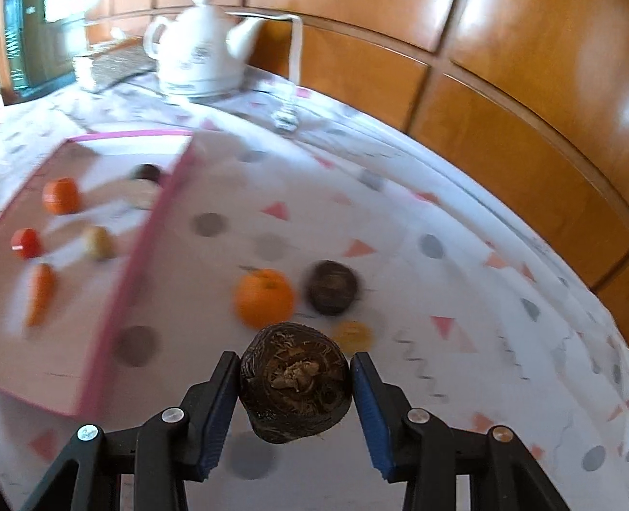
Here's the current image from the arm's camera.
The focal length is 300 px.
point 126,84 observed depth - 17.9 inches
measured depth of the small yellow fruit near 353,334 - 7.4 inches
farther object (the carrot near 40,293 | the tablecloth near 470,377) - the tablecloth
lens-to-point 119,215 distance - 8.9 inches
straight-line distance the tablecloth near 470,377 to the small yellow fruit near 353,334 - 4.6 inches
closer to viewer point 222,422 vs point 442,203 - point 222,422
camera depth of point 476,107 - 12.3 inches
